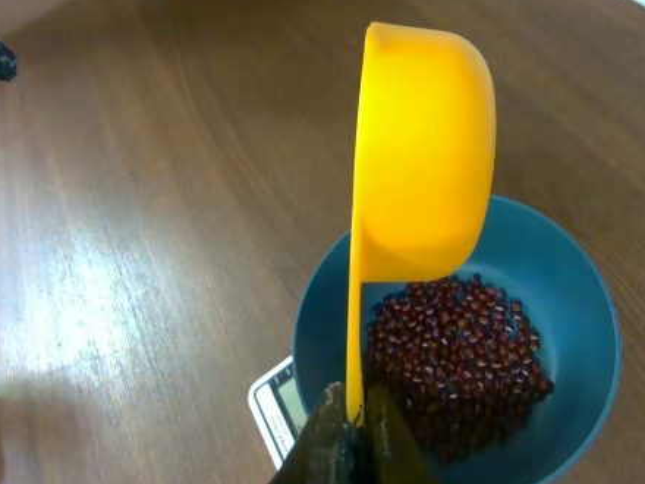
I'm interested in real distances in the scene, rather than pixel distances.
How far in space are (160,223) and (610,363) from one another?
1.360ft

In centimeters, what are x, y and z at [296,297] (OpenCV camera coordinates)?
(-2.0, 4.6, 40.2)

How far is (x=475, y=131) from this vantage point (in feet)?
0.304

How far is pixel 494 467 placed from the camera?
0.835 feet

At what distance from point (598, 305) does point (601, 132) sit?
0.712 feet

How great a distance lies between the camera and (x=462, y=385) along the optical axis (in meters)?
0.283

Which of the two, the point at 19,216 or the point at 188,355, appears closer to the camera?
the point at 188,355

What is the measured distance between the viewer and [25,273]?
0.522 meters

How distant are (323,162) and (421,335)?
21.6 centimetres

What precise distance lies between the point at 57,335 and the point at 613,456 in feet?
1.536

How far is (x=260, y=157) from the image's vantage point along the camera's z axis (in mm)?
492

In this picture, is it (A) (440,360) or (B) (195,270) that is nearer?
(A) (440,360)

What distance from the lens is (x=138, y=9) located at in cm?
71.1

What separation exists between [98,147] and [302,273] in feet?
1.088

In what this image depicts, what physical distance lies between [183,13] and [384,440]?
0.719 metres

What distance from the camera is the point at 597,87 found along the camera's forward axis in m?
0.403

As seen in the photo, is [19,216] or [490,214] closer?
[490,214]

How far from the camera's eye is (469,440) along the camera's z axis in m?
0.271

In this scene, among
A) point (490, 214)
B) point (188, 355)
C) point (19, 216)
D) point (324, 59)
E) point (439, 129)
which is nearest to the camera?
point (439, 129)

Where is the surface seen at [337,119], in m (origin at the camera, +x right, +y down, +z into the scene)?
(0.017, -0.124, 0.482)

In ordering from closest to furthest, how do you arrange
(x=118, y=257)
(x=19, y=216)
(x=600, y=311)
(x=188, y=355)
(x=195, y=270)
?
(x=600, y=311) → (x=188, y=355) → (x=195, y=270) → (x=118, y=257) → (x=19, y=216)

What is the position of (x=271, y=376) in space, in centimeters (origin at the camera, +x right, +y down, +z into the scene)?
(-3.7, 10.0, 36.1)

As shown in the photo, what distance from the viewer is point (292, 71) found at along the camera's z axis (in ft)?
1.769
